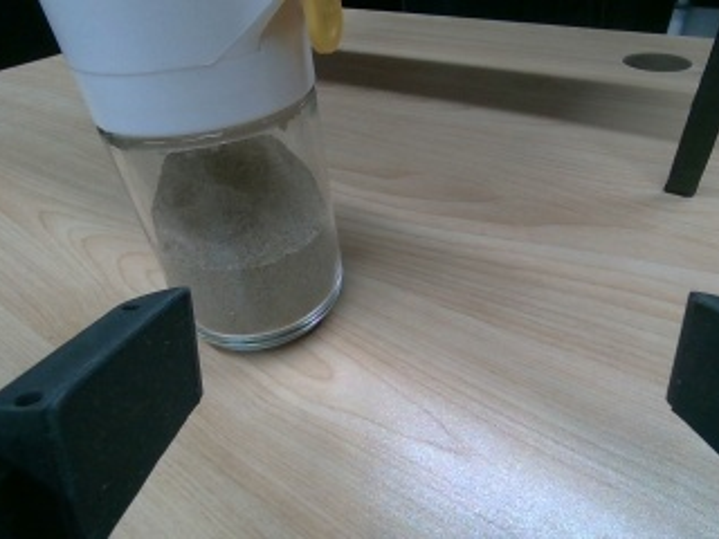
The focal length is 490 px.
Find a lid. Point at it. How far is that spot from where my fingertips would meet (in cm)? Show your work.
Where the fingertips would meet: at (426, 297), depth: about 11.2 cm
Lid: at (187, 68), depth: about 10.7 cm
Forward = object depth - fingertip depth = 10.7 - 11.2 = -0.5 cm
Right of the fingertips: about -5.3 cm
Down from the fingertips: about -5.1 cm
Distance = sqrt(forward^2 + right^2 + down^2) = sqrt((-0.5)^2 + (-5.3)^2 + (-5.1)^2) = 7.4 cm
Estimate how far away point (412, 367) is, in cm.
15.9
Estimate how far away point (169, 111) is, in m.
0.112
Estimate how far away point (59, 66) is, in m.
0.436
